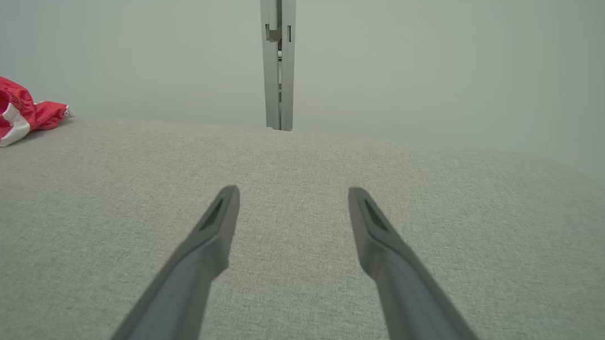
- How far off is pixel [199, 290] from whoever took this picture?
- Maybe 7.0 centimetres.
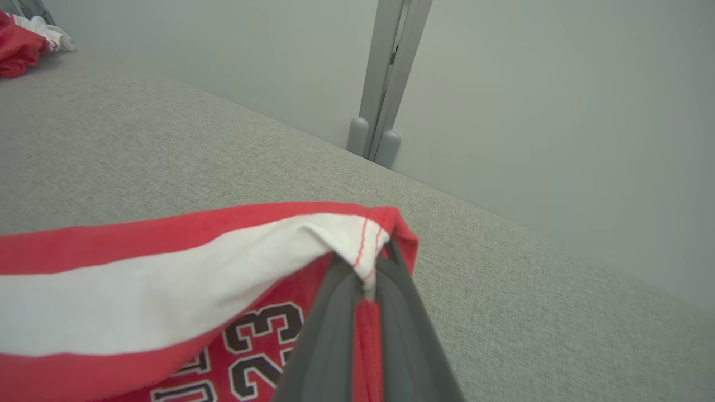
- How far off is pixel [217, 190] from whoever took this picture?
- Maybe 22.4 centimetres.
